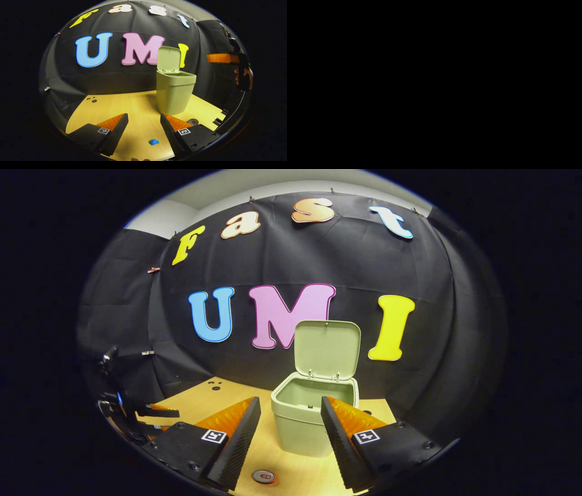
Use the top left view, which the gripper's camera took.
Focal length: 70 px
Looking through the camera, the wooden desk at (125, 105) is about 51.1 centimetres away.
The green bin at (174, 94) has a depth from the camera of 32.5 centimetres.
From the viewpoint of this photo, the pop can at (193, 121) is 28.3 centimetres away.
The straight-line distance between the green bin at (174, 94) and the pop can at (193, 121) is 24.7 centimetres.
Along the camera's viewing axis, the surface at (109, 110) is 43.0 centimetres out.
